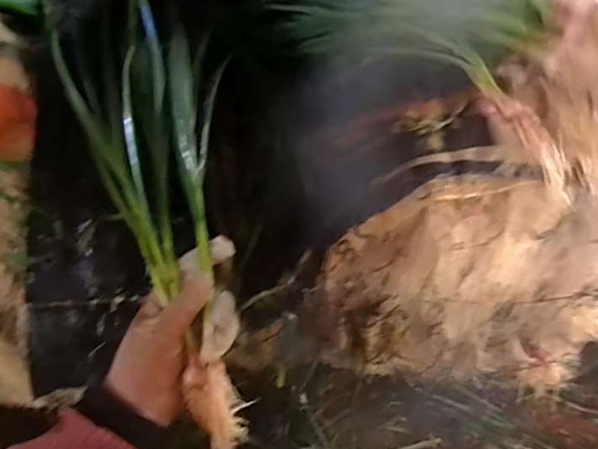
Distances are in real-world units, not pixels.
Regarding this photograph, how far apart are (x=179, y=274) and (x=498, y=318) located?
565 mm

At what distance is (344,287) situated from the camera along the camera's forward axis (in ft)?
2.071

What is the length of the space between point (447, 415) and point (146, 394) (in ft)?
2.141

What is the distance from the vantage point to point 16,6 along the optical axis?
1.547 feet

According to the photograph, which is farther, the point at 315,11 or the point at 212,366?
the point at 315,11

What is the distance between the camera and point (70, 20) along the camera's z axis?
546 mm

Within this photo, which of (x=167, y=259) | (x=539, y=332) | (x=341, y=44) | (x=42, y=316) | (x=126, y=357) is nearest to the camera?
(x=126, y=357)

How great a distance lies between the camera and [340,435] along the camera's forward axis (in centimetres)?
81.1

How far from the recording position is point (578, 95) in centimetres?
34.6

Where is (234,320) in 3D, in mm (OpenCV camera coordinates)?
(-51, 75, 365)

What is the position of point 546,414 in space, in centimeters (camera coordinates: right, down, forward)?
(43.9, 34.2, 87.1)

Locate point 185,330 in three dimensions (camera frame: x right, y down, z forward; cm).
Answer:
(-8.6, 8.1, 35.2)

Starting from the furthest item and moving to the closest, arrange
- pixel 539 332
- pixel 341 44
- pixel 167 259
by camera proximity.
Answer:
1. pixel 539 332
2. pixel 341 44
3. pixel 167 259

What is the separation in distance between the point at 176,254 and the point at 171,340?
74 mm

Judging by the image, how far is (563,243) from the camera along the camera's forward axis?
1.879 feet

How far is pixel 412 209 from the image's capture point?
438mm

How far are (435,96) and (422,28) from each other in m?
0.064

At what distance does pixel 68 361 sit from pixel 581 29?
502 mm

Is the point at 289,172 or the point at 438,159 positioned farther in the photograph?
the point at 289,172

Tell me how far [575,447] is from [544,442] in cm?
5.1

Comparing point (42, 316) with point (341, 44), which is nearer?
point (42, 316)

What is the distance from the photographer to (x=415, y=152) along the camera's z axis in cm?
45.2

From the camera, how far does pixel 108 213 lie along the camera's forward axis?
522 millimetres
